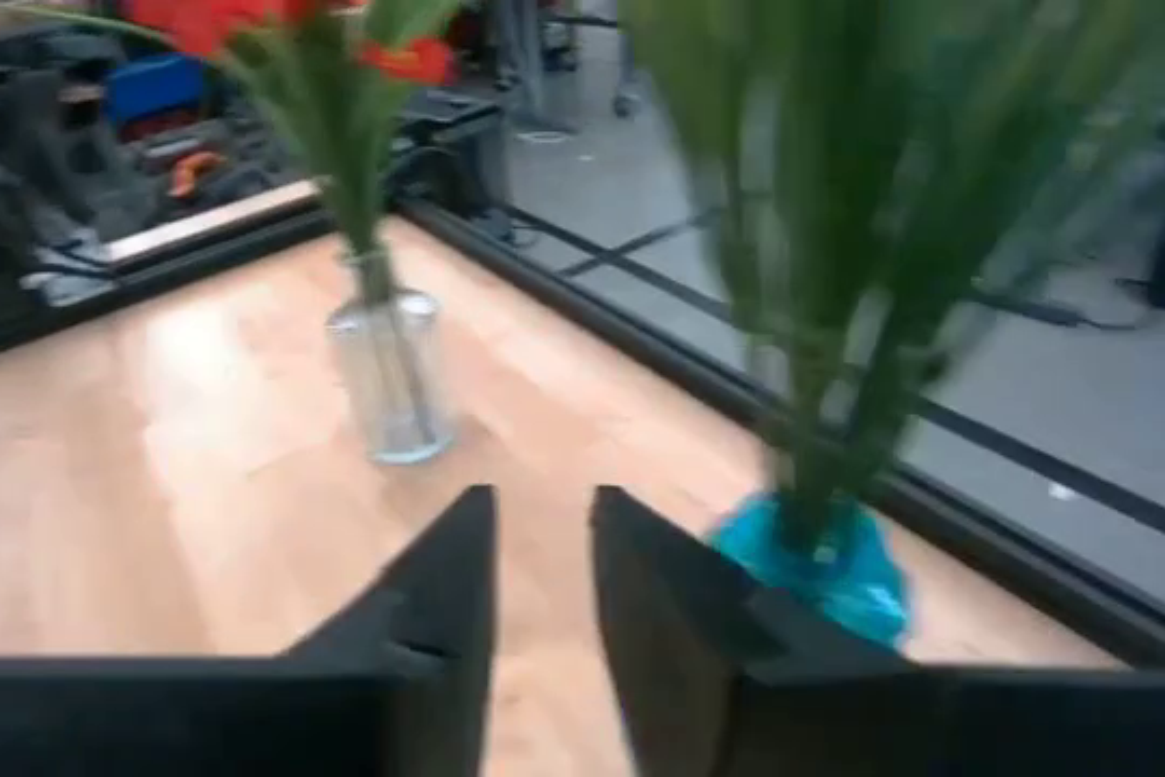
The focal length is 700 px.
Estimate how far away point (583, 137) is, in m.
3.423
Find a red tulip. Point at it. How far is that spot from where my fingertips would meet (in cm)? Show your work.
Where the fingertips would meet: at (549, 511), depth: about 10.9 cm
Red tulip: at (419, 63), depth: about 24.4 cm
Ahead = object depth - fingertip depth = 24.4 - 10.9 = 13.5 cm
Right of the fingertips: about -3.2 cm
Down from the fingertips: about -13.4 cm
Straight-line distance = sqrt(ahead^2 + right^2 + down^2) = sqrt(13.5^2 + (-3.2)^2 + (-13.4)^2) = 19.3 cm
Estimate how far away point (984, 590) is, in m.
0.298
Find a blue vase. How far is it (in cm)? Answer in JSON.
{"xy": [846, 579], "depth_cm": 16.3}
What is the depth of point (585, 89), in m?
4.009
